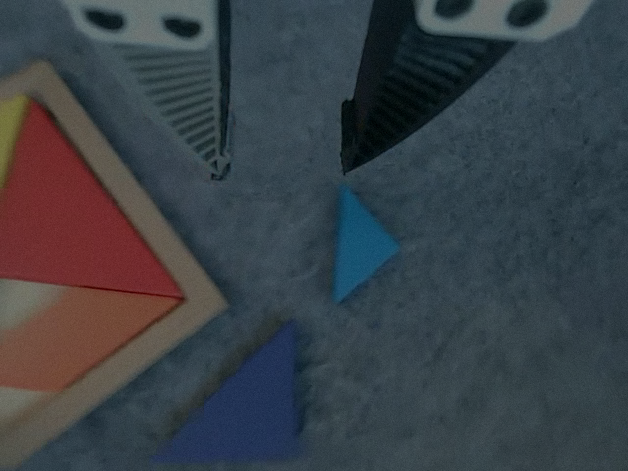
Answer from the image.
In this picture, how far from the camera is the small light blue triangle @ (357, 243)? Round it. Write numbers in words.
Seventeen centimetres.

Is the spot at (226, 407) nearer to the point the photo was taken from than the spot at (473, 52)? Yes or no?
No.

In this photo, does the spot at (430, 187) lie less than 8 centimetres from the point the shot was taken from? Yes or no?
No.

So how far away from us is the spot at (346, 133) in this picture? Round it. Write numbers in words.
Twelve centimetres.

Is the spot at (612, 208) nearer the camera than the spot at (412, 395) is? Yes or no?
No.

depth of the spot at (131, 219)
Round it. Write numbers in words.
Sixteen centimetres.

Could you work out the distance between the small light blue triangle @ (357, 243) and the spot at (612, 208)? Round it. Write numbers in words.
Twelve centimetres.

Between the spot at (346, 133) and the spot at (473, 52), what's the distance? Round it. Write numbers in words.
Four centimetres.

